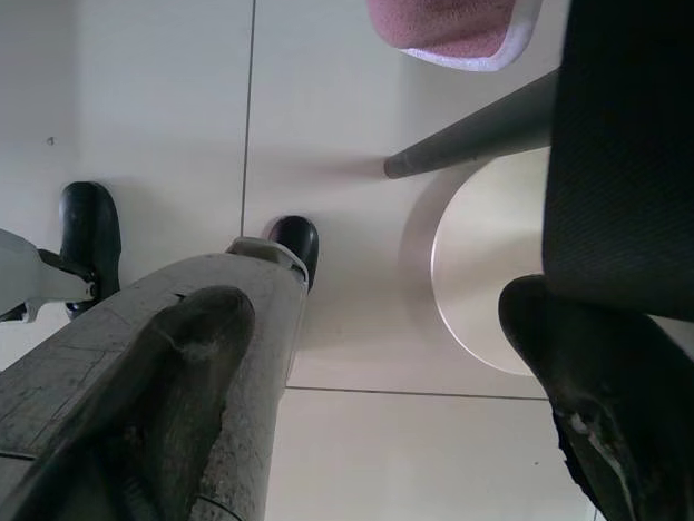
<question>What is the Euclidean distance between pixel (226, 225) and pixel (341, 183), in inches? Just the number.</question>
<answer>6.3</answer>
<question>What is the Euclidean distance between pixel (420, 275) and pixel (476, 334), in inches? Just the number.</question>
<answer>4.3</answer>
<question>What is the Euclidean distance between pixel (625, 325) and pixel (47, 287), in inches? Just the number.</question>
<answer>21.6</answer>
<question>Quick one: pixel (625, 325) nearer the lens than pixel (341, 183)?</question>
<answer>Yes.</answer>
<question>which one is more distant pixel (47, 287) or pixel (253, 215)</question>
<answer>pixel (253, 215)</answer>
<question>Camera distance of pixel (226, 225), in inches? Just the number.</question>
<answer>23.4</answer>
